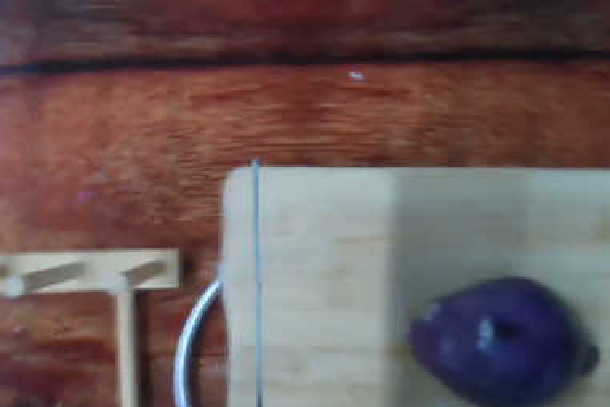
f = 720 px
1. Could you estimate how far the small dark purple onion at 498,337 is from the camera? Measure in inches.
14.4in
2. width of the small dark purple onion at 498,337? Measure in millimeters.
72mm
